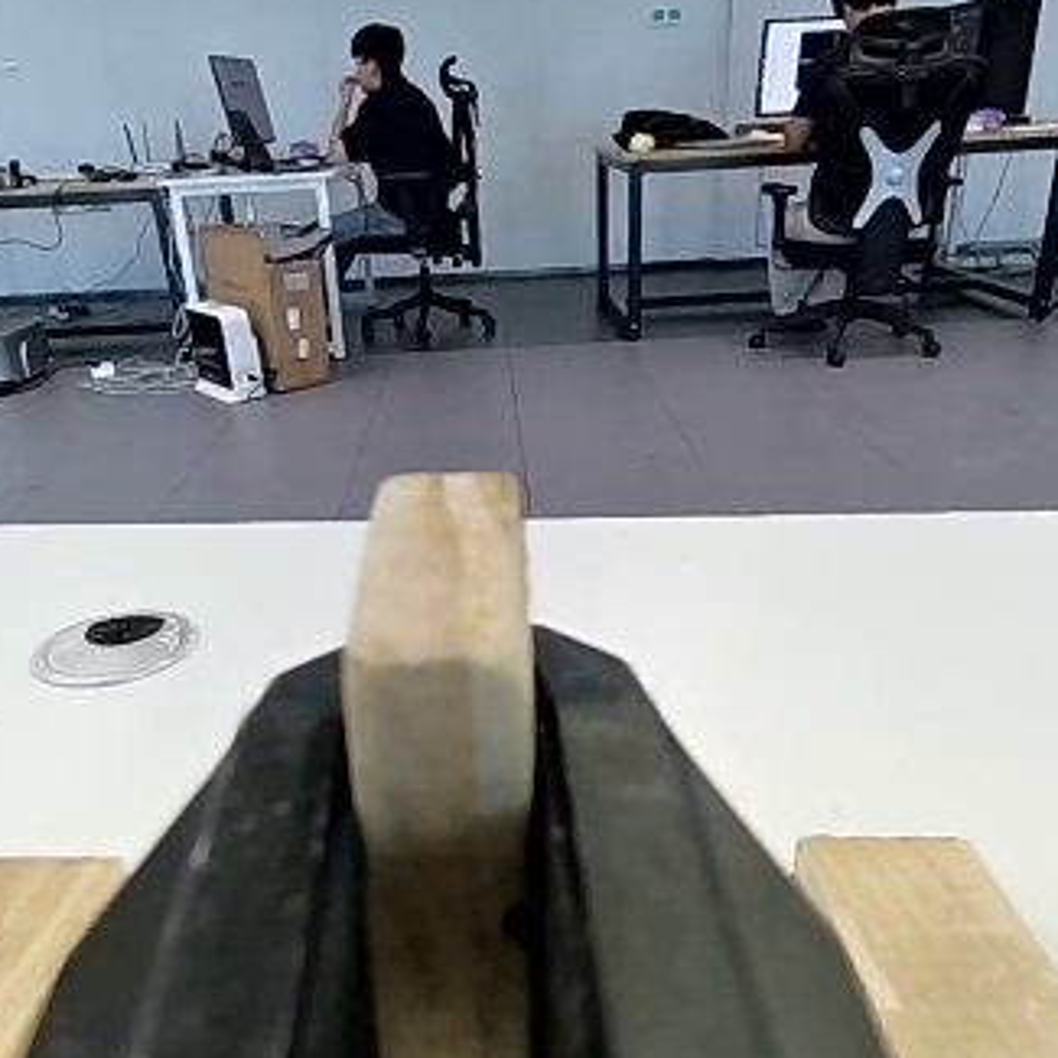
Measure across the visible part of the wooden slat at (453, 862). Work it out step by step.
Real size ~ 1.1 cm
Endpoints: (365, 864), (521, 861)
Size in pixels = sqrt((521 - 365)**2 + (864 - 861)**2) = 156 px
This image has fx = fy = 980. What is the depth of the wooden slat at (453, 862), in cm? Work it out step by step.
Depth = focal length * real size / size in pixels = 980 * 1.1 / 156 = 6.9 cm
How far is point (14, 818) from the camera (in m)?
0.28
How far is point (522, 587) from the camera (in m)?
0.07
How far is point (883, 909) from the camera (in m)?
0.18
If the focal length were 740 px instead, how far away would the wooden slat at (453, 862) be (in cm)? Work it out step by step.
Depth = focal length * real size / size in pixels = 740 * 1.1 / 156 = 5.2 cm
